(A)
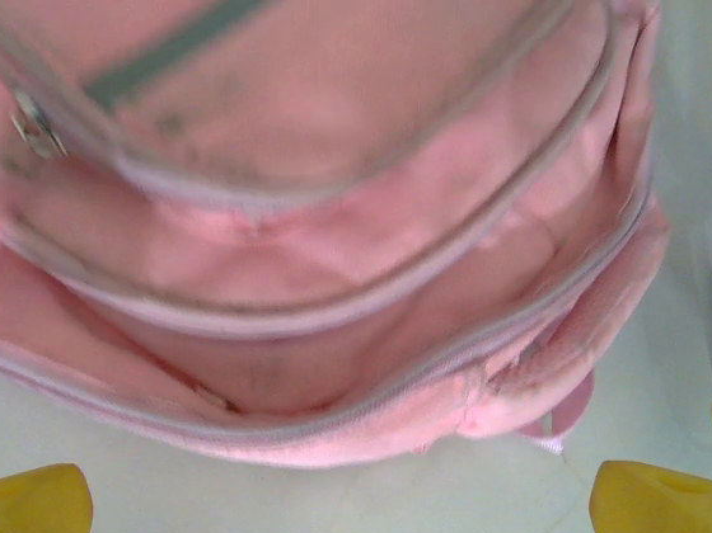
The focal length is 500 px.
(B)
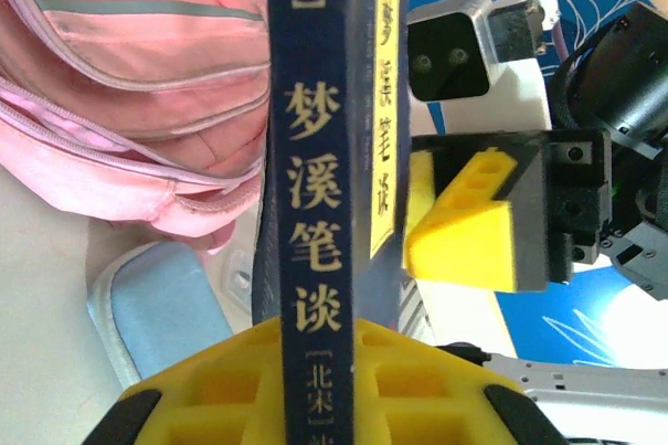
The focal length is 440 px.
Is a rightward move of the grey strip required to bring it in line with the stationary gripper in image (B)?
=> Yep
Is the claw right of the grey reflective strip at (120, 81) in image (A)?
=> Yep
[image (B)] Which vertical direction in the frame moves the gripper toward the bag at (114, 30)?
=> Up
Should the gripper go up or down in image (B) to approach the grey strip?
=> Up
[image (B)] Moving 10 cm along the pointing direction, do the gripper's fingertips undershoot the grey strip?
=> Yep
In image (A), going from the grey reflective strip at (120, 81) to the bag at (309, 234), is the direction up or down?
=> Down
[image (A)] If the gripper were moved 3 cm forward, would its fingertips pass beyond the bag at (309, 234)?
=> Nope
